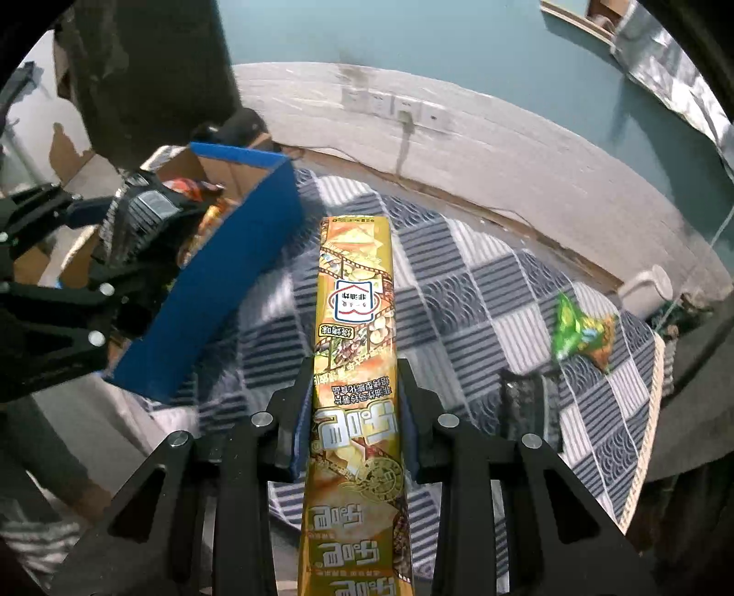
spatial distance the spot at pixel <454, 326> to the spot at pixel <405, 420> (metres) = 0.248
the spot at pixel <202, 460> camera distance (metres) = 0.061
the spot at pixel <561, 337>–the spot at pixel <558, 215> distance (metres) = 0.646
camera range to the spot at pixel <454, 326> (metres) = 0.314
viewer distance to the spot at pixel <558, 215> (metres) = 0.684
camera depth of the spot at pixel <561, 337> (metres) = 0.262
